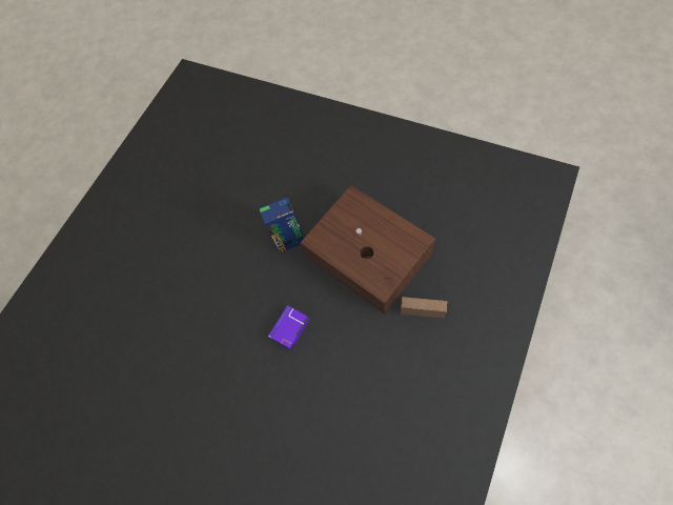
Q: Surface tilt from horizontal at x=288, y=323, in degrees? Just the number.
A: 0
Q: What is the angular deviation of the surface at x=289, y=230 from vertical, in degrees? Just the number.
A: 0
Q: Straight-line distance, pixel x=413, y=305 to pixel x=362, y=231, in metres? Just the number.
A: 0.16
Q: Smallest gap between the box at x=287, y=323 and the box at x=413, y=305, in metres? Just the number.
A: 0.16
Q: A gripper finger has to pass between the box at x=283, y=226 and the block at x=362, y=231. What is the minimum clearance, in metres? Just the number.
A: 0.02
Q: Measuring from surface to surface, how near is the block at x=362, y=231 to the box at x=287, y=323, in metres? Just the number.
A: 0.09
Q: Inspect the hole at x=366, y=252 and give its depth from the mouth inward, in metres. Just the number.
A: 0.04
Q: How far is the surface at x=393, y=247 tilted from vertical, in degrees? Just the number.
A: 90
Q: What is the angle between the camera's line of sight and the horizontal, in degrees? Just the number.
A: 66
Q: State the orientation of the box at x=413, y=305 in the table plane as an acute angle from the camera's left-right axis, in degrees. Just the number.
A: 8
